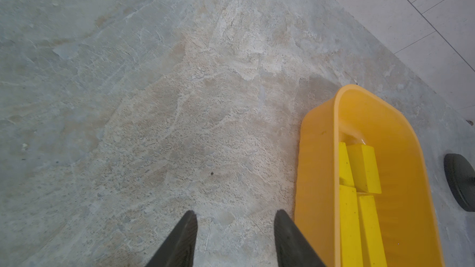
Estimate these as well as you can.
Am I supposed to move up or down in my camera frame to point at the yellow building block at (350, 225)? down
Tell me if the matte yellow block at (344, 168) is further right than the fingers. Yes or no? yes
By how much, and which way, is the yellow building block at (350, 225) off to the side of the gripper (meters)? Positive means left. -0.130
fingertips to the orange-yellow tub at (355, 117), forward component along the approach axis only (meters)? 0.165
Can you confirm the orange-yellow tub lies to the right of the end effector? Yes or no? yes
